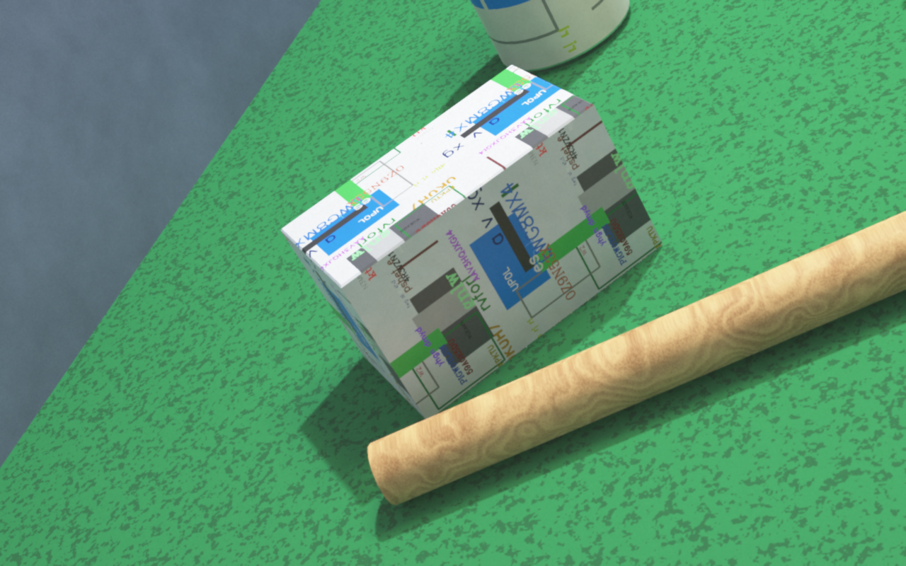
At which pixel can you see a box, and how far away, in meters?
(475, 236), 0.596 meters

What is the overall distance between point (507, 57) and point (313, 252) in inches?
9.41

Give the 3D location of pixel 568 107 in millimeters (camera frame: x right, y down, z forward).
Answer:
(45, -68, 603)

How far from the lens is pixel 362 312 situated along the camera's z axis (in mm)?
586

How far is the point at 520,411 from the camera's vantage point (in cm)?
55.7

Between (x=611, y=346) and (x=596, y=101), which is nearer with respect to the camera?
(x=611, y=346)

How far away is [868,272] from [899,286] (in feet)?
0.042

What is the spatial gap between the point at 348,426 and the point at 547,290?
0.328 ft

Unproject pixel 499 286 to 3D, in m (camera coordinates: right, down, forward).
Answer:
(0.018, 0.001, 0.608)

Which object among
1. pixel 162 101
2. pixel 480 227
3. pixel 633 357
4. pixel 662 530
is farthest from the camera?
pixel 162 101

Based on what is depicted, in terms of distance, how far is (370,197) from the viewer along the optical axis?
62.2cm

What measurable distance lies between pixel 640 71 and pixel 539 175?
0.586 feet

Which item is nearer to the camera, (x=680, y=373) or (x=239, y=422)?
(x=680, y=373)

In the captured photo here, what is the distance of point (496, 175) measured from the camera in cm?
59.0

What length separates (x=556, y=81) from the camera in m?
0.788

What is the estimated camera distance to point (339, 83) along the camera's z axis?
912 millimetres

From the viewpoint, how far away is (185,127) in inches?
35.27

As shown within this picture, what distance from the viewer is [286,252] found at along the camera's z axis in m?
0.780
